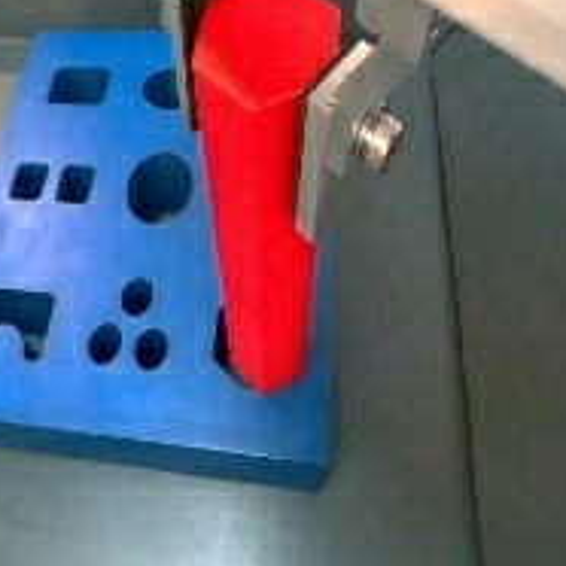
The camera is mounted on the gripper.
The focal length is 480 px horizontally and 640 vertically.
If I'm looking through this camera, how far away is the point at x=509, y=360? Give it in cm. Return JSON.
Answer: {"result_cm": 27.6}
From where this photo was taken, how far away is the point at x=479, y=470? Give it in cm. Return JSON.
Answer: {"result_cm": 27.1}
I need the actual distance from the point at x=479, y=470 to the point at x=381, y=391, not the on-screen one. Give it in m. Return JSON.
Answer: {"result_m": 0.060}
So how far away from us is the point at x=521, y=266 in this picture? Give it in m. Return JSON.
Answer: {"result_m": 0.286}
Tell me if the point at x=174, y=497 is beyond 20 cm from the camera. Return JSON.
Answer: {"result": true}
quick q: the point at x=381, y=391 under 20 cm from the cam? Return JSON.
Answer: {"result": false}
